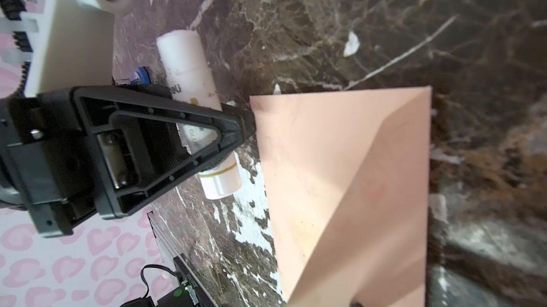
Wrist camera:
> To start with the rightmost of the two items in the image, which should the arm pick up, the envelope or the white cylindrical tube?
the envelope
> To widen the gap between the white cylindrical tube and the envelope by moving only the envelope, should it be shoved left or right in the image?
right
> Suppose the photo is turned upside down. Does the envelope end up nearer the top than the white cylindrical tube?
yes
